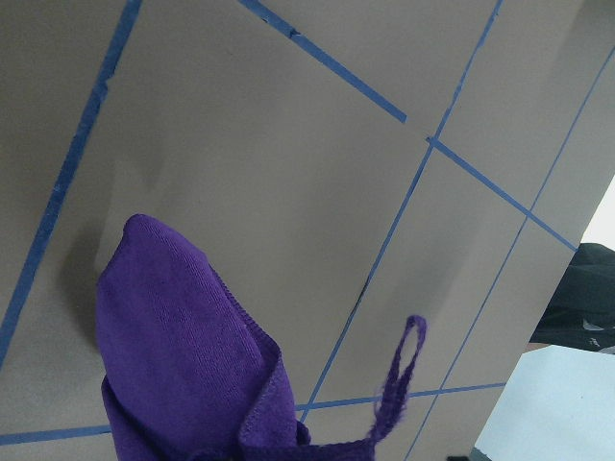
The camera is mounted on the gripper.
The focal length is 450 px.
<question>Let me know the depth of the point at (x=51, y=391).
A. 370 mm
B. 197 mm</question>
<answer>A</answer>
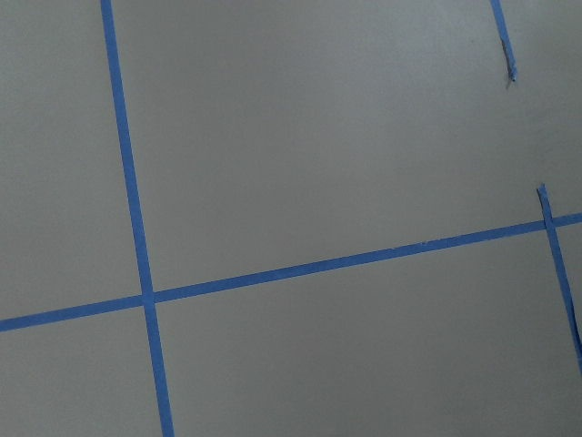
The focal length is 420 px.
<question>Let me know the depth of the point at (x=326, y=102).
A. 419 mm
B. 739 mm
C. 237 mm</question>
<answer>A</answer>
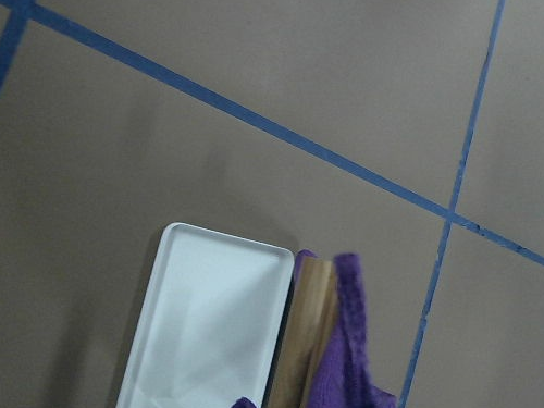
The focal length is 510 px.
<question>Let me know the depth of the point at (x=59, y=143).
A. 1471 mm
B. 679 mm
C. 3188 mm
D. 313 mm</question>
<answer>D</answer>
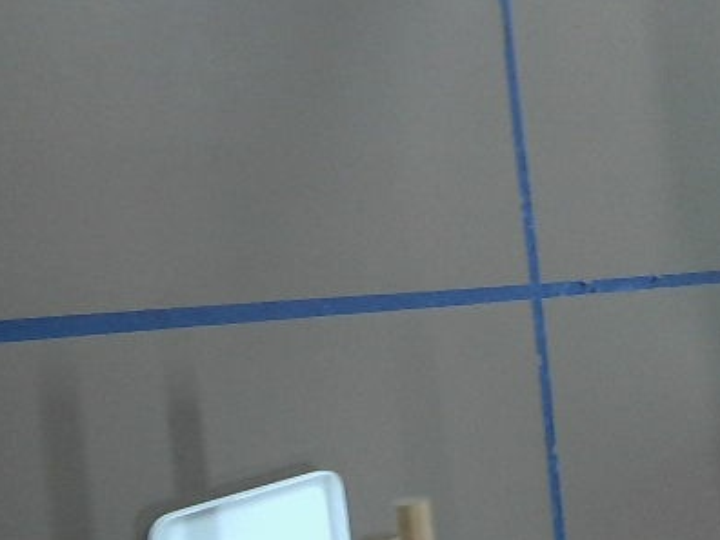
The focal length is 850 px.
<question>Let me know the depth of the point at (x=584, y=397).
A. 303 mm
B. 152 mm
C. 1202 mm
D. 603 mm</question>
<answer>D</answer>
